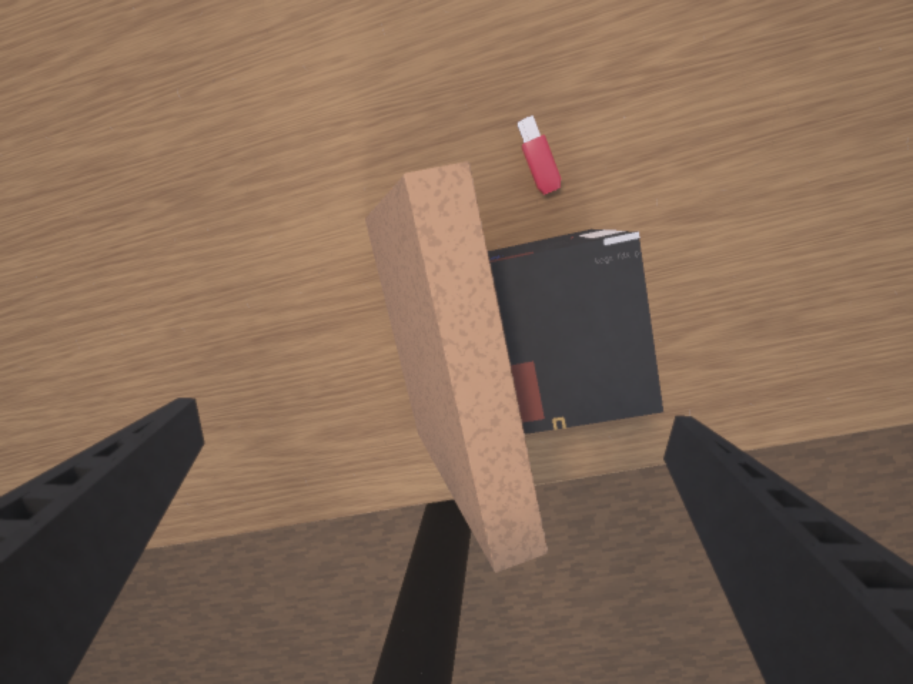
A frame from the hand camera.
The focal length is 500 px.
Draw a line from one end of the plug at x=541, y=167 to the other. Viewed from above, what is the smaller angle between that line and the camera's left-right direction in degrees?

67

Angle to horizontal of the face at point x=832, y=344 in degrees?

0

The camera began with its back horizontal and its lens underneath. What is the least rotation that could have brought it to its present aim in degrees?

14

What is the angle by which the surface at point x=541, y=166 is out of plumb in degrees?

88

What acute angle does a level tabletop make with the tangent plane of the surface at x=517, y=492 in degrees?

21

